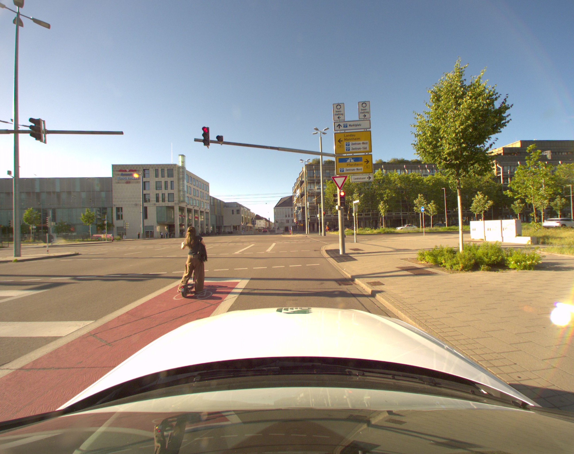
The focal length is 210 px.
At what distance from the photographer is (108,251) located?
16459 mm

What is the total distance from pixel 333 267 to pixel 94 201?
77.2 m

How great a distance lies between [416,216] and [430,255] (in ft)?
232

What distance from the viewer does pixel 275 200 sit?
34496 millimetres

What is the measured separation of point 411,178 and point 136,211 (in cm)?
7610

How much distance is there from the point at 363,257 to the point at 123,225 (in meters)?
66.8

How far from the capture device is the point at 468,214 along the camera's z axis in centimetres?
7008

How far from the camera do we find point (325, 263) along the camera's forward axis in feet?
28.1

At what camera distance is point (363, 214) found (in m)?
67.1

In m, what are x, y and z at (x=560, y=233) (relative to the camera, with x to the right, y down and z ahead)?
(19.27, 0.58, 15.34)

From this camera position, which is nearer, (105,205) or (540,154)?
(540,154)

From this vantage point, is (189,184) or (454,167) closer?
(454,167)

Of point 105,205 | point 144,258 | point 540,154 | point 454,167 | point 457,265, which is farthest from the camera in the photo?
point 105,205

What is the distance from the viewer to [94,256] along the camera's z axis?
12.5m

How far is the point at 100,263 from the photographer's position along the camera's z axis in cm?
994

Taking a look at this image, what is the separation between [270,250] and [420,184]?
60065mm

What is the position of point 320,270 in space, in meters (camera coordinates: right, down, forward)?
(1.02, 1.52, 7.40)

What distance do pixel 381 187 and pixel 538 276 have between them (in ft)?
186

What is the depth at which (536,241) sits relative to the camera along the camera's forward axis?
12866 mm

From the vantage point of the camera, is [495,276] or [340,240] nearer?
[495,276]

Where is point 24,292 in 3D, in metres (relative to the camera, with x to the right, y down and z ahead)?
(-6.54, 1.61, 5.27)

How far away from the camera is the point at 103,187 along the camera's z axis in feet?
197

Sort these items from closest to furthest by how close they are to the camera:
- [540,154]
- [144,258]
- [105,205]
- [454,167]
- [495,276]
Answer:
1. [495,276]
2. [454,167]
3. [144,258]
4. [540,154]
5. [105,205]
